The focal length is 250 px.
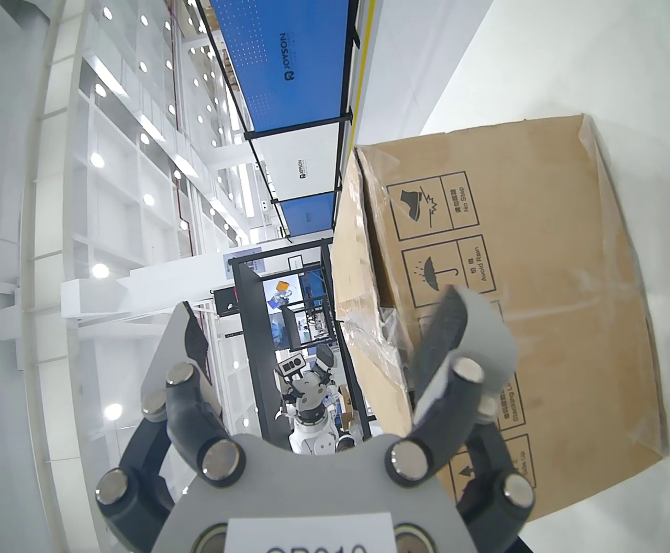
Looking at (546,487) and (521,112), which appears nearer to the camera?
(546,487)

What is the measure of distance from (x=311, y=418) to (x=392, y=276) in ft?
1.607

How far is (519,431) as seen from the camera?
0.429ft

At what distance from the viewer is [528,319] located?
5.34 inches

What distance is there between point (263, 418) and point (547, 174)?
0.882 m

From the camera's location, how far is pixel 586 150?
14.4 cm

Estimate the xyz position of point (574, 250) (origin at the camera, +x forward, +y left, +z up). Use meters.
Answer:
(0.139, -0.143, 0.009)

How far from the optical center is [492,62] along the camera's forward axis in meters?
0.218

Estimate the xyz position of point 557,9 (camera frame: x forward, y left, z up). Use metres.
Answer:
(0.147, -0.155, 0.174)

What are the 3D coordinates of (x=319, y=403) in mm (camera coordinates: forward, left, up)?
(509, 23, -280)

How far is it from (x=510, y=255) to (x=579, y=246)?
0.046 m

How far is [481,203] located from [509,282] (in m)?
0.047

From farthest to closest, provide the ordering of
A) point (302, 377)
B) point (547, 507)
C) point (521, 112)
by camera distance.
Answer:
1. point (302, 377)
2. point (521, 112)
3. point (547, 507)

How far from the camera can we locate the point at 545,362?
13.4 cm

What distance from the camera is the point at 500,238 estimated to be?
139mm

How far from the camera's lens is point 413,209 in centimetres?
13.8

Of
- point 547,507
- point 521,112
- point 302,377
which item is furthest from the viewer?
point 302,377

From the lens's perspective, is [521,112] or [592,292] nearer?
[592,292]

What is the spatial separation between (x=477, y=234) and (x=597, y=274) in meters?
0.079

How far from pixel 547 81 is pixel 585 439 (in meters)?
0.240

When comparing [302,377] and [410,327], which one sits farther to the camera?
[302,377]

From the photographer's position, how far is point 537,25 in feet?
0.542

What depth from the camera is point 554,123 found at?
0.473ft
